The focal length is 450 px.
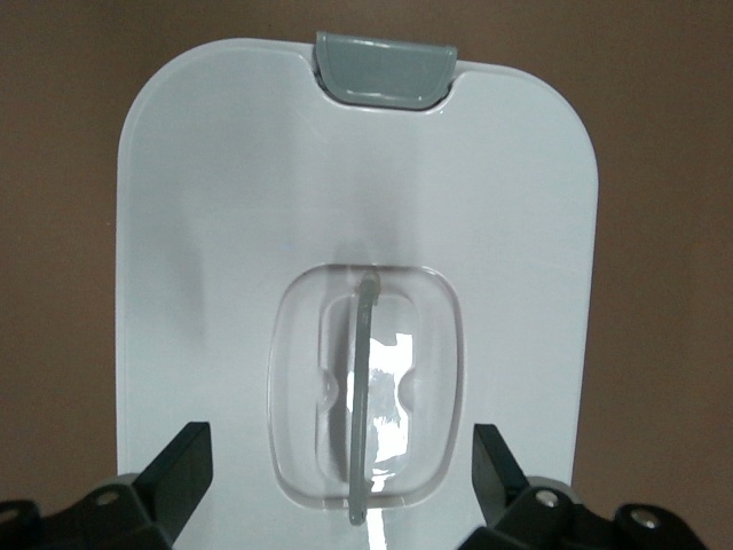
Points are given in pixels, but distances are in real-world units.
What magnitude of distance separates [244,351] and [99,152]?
222 millimetres

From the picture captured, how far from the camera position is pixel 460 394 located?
22.5 centimetres

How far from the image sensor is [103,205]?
0.328 m

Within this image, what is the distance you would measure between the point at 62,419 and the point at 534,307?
13.88 inches

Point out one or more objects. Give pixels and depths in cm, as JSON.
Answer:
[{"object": "grey clip", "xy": [386, 69], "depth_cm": 19.5}]

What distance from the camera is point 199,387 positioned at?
0.206m

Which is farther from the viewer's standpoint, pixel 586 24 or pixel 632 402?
pixel 632 402

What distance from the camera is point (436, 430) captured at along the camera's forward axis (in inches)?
8.89

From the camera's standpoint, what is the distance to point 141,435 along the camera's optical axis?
205 mm

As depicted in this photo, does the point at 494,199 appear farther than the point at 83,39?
No

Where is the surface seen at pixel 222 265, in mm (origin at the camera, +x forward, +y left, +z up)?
(201, 67, 7)

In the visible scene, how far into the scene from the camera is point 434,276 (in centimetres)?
21.6

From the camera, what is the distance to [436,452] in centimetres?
22.7

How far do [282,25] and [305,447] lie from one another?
11.80 inches

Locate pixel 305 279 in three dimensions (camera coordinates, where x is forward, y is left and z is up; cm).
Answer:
(20.7, 3.0, 0.0)

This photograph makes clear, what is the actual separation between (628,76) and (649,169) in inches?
3.25

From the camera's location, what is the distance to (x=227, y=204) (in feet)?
0.651

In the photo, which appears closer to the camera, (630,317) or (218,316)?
(218,316)
